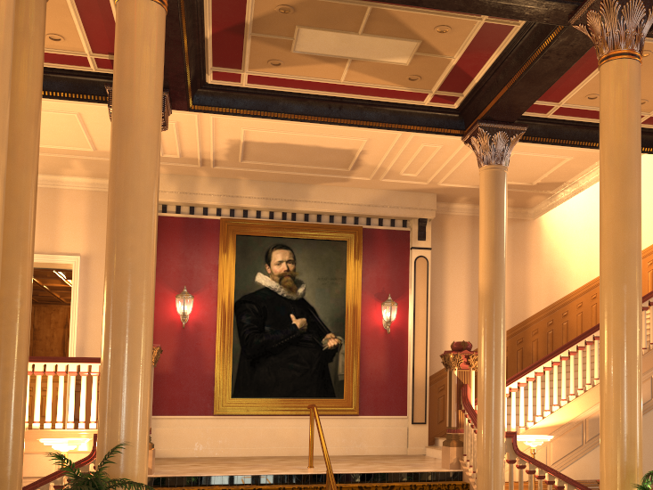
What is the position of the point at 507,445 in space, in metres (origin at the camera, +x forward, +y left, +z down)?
(9.13, -2.24, 2.45)

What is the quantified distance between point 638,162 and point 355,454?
862 cm

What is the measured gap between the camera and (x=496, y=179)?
9.69 meters

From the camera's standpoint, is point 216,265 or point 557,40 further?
point 216,265

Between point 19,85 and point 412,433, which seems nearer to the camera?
point 19,85

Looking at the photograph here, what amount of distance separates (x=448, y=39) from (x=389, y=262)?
6502 mm

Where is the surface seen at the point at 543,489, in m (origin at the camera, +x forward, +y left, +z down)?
(10.35, -3.10, 3.43)

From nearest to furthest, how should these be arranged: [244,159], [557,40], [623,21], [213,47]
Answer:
[623,21], [557,40], [213,47], [244,159]

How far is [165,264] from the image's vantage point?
1386 cm

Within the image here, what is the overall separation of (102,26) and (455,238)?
27.0 ft

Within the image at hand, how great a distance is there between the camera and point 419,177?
13.5 m

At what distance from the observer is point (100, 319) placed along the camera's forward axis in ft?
45.1

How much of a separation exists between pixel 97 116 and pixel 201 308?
387 centimetres

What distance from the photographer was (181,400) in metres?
13.4

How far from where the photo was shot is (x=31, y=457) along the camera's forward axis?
960cm

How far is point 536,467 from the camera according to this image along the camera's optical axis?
912cm

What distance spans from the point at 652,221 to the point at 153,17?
40.8ft

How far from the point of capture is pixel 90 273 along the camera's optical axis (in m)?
13.9

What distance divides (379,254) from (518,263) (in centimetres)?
283

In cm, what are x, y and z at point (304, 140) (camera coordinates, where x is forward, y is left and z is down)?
(1189, 33, -152)

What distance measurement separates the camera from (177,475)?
9540 millimetres

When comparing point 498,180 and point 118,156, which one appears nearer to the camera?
point 118,156

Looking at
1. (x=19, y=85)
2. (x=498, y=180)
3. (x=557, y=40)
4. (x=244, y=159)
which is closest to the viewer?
(x=19, y=85)
